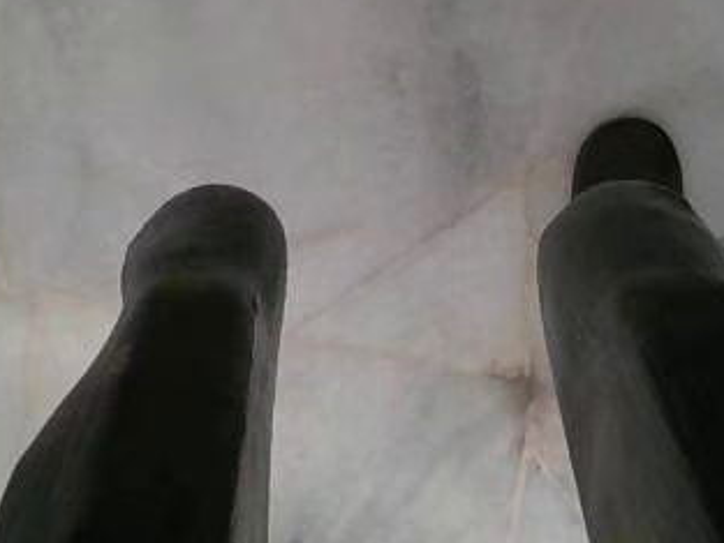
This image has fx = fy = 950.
**How far is point (454, 419) from me, looking through this camera in centimeters?**
64.8

**Point (567, 396) and point (498, 234): which is further from the camera?**
point (498, 234)

**I'd like to know the distance between point (454, 419) and point (498, 234). I need it in centimeters.**
12.9

**Tell me the distance from the viewpoint to point (389, 322). I need it in centimeters.**
64.1

